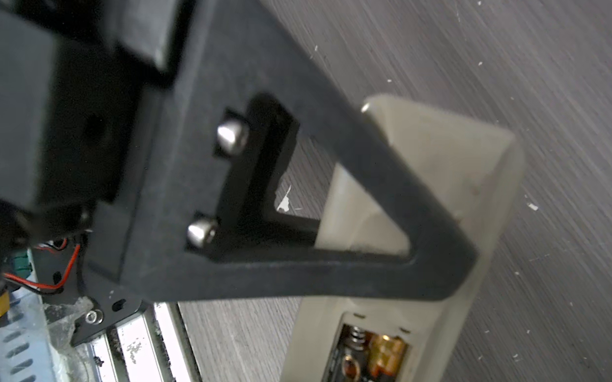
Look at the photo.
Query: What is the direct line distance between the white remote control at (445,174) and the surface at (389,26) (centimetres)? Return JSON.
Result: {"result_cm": 24.9}
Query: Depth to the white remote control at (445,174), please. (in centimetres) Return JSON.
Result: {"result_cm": 8.3}
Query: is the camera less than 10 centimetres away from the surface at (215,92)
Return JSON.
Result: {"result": true}
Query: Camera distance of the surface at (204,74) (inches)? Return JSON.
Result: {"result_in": 2.6}
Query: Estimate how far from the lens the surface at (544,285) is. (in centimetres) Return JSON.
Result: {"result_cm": 21.0}
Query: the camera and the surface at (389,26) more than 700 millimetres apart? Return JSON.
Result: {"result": false}
